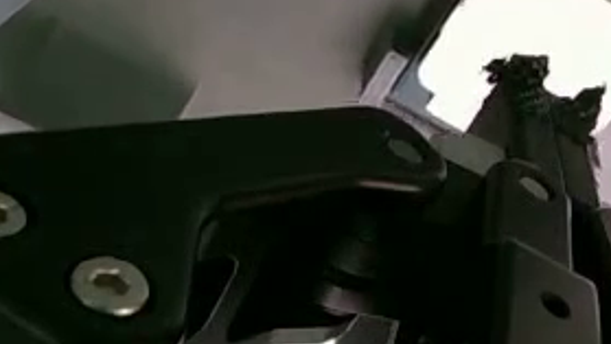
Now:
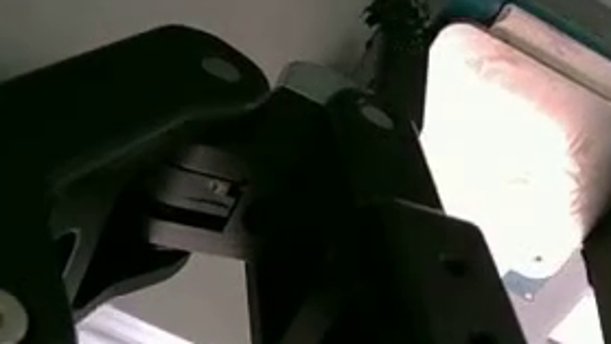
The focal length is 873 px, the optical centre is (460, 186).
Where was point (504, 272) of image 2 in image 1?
hidden
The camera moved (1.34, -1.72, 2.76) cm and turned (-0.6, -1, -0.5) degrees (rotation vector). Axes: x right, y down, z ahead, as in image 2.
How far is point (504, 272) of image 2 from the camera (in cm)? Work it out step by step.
Match in image 1: hidden, so can't triangulate
Depth by eye ~ 16.1 cm
